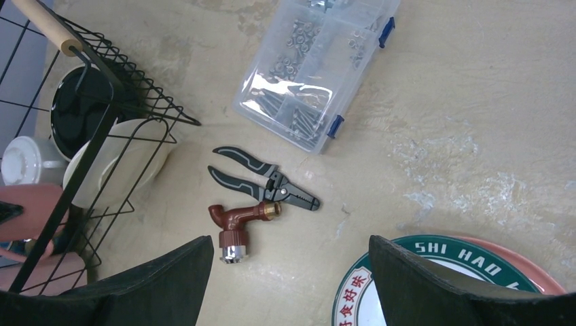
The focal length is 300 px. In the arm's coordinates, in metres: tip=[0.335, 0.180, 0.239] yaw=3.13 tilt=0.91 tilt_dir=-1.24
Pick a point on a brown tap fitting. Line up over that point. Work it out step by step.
Brown tap fitting: pixel (233, 219)
Spot straight below the gripper: (364, 214)
Gap right in the picture ≈ -0.170 m
Gap up in the picture ≈ -0.007 m
Picture right, in the arm's axes = (cos(yaw), sin(yaw)) = (cos(3.13), sin(3.13)) = (-1.000, 0.012)
Picture up, in the arm's axes = (-sin(yaw), cos(yaw)) = (-0.012, -1.000)
Move = gap right * picture right + gap up * picture up = -0.170 * (-1.000, 0.012) + (-0.007) * (-0.012, -1.000) = (0.170, 0.005) m
Target = tip + move = (0.335, 0.180) + (0.170, 0.005) = (0.505, 0.185) m
Distance to move = sqrt(0.170^2 + 0.005^2) = 0.170 m
Lined up to begin with (within 0.02 m)? 0.170 >= 0.02, so no
